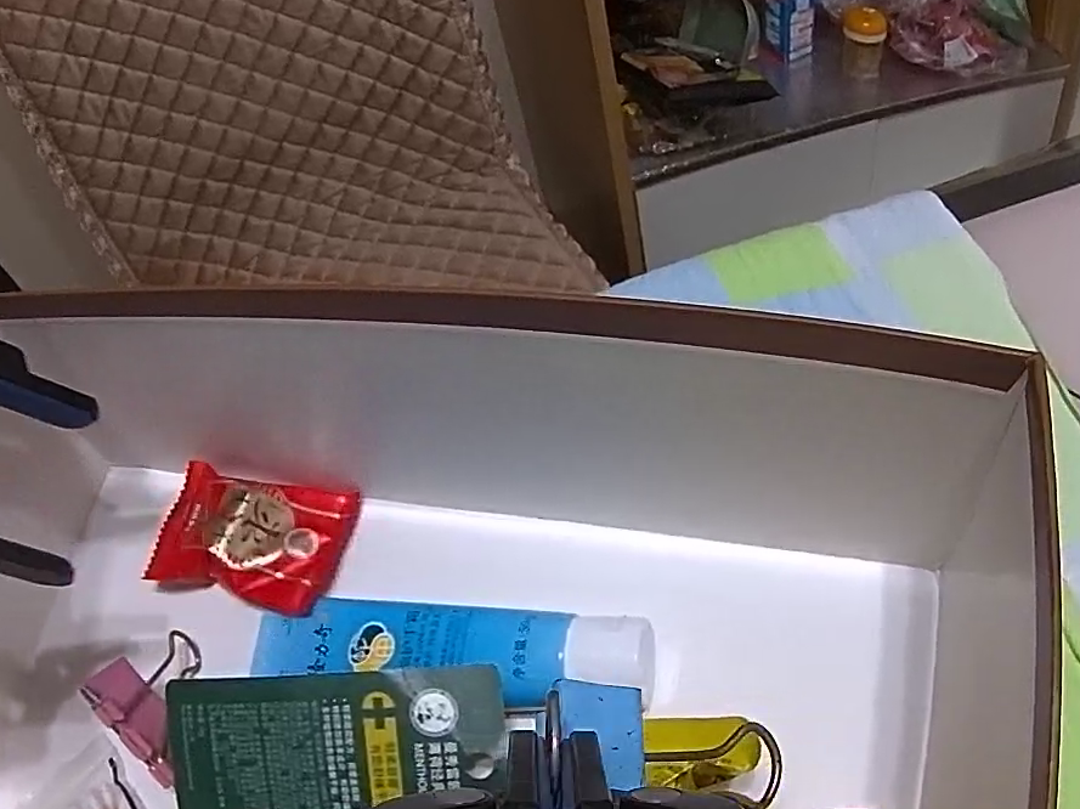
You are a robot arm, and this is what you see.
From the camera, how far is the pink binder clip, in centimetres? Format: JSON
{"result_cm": 28.0}
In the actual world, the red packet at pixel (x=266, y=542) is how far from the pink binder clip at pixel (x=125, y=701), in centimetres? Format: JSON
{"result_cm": 7.7}
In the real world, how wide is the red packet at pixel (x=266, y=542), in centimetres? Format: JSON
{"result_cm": 4.3}
